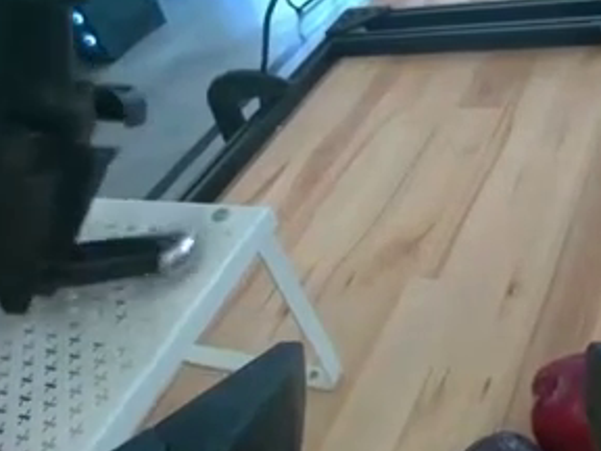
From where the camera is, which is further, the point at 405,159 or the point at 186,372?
the point at 405,159

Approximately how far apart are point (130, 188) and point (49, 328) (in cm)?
227.9

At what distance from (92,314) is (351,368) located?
0.171m

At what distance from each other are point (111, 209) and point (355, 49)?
1.508ft

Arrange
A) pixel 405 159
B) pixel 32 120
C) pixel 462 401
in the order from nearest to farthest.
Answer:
pixel 32 120, pixel 462 401, pixel 405 159

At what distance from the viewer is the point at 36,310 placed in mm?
348

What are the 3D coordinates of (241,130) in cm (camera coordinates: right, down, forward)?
(-5.7, -9.5, 70.2)

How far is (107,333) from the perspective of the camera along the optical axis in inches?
12.44

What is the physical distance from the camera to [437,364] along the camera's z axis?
40.7 centimetres

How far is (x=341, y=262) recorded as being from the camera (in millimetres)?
515

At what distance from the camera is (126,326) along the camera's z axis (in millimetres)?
315

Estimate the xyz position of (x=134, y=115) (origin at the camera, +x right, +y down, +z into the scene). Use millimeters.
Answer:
(-87, -59, 383)

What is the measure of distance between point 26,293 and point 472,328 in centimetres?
25.3

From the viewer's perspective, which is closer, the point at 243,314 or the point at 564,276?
the point at 564,276

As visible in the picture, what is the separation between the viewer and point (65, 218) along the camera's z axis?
32.2 centimetres

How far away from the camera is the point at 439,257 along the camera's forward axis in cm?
47.9

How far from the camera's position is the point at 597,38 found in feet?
2.064

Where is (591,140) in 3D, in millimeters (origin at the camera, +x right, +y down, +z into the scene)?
(234, -68, 519)

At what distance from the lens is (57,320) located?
13.18 inches

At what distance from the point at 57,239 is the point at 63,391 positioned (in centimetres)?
7.0

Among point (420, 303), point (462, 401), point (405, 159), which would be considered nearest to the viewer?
point (462, 401)

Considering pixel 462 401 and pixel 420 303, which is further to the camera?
pixel 420 303

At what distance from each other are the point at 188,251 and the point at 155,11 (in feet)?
12.375
